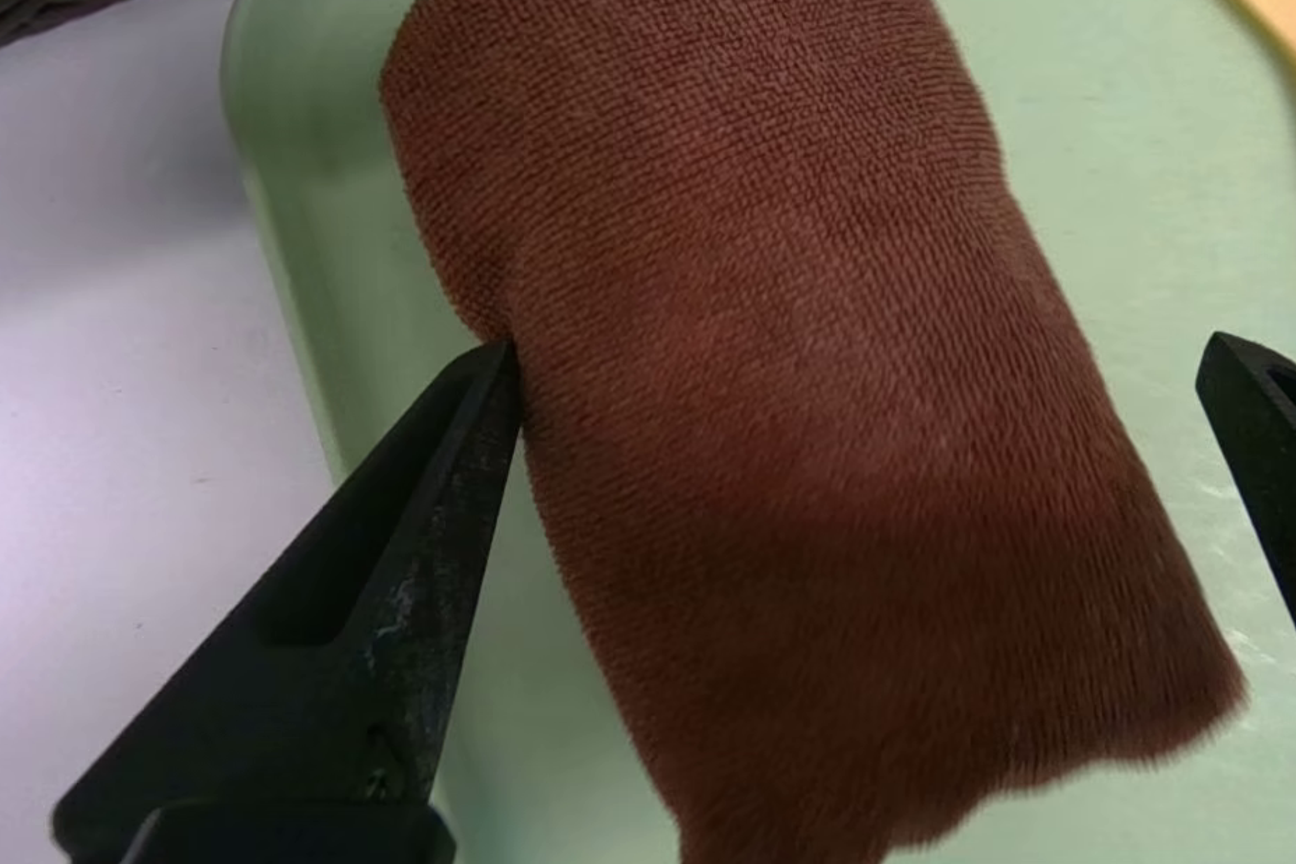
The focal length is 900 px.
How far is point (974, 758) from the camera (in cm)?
11.2
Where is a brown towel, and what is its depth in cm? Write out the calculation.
Position in the image: (881, 578)
Edge pixels: (531, 477), (1044, 265)
Apparent size = sqrt((1044 - 531)^2 + (477 - 265)^2) = 555 px
Real size: about 7.3 cm
Depth = focal length * real size / apparent size = 900 * 7.3 / 555 = 11.8 cm
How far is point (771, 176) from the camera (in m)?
0.113
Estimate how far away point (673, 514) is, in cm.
10.9
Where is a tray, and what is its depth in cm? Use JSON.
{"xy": [1179, 194], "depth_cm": 16.8}
